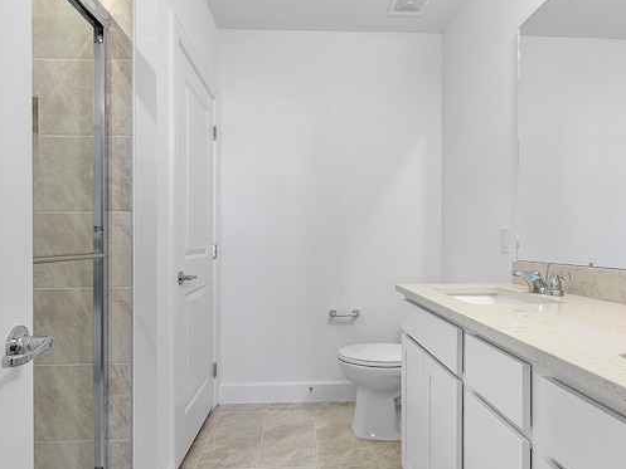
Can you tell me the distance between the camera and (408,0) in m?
2.30

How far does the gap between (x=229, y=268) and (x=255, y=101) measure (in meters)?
1.11

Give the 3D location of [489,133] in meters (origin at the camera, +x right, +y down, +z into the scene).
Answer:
(0.89, -0.51, 2.04)

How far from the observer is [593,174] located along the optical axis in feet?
4.39

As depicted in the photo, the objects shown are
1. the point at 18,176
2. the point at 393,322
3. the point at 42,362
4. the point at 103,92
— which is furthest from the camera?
the point at 393,322

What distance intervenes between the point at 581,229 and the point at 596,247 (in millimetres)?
88

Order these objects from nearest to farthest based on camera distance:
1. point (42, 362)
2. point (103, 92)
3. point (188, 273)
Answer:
point (42, 362), point (103, 92), point (188, 273)

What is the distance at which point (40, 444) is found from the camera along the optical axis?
3.83 feet

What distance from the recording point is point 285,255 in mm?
2652

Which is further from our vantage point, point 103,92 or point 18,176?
point 103,92

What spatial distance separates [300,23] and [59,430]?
245 cm

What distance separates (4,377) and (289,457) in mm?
1571

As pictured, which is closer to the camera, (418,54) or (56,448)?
(56,448)

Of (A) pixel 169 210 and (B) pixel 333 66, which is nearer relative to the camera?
(A) pixel 169 210

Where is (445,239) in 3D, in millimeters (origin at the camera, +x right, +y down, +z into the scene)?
(863, 34, 2612)

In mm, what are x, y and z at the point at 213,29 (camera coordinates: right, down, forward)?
(-617, -1273, 2520)

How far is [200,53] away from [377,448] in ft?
7.46

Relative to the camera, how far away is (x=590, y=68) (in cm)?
137

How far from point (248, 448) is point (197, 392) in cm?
39

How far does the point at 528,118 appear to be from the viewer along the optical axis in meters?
1.68

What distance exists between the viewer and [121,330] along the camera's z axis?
1.49 metres

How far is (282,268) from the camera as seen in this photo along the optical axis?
8.69 ft

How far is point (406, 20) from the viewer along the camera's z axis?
2.52 m
